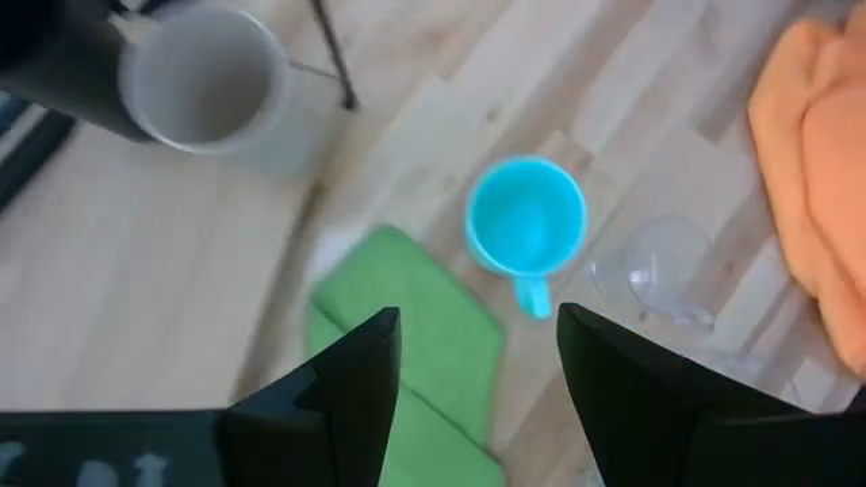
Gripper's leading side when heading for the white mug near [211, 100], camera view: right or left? left
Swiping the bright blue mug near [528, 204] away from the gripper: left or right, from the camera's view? right
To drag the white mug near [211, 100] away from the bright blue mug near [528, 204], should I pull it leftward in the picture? yes
